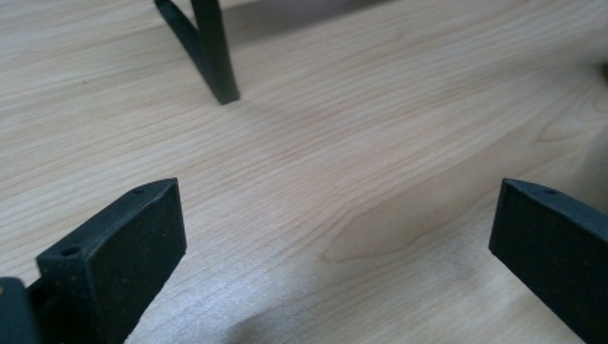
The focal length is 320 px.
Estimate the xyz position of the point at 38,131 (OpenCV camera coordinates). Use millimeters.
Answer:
(-148, -23, 176)

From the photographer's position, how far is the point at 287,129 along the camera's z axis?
160 millimetres

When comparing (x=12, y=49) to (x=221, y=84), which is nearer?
(x=221, y=84)

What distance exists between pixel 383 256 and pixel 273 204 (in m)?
0.05

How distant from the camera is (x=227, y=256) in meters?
0.12

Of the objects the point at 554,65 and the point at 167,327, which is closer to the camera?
the point at 167,327

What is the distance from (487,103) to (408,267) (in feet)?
0.35

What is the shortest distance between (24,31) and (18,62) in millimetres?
64

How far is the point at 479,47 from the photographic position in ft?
0.67

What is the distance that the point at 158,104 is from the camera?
18.3cm

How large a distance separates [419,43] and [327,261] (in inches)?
6.73

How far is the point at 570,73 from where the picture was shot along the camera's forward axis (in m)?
0.18

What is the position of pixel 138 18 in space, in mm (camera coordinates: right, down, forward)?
(-149, -138, 284)

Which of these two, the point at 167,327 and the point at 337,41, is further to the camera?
the point at 337,41

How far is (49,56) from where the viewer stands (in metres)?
0.24

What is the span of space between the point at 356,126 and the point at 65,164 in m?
0.14

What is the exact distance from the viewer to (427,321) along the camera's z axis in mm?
96

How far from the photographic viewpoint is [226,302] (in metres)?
0.10

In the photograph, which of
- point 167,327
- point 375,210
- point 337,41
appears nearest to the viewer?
point 167,327

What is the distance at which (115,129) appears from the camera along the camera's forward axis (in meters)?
0.17

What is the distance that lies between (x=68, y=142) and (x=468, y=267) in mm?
195

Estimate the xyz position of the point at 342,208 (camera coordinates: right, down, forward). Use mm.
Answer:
(15, 15, 126)

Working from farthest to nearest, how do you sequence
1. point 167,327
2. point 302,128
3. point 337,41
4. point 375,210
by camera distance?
point 337,41 > point 302,128 > point 375,210 > point 167,327
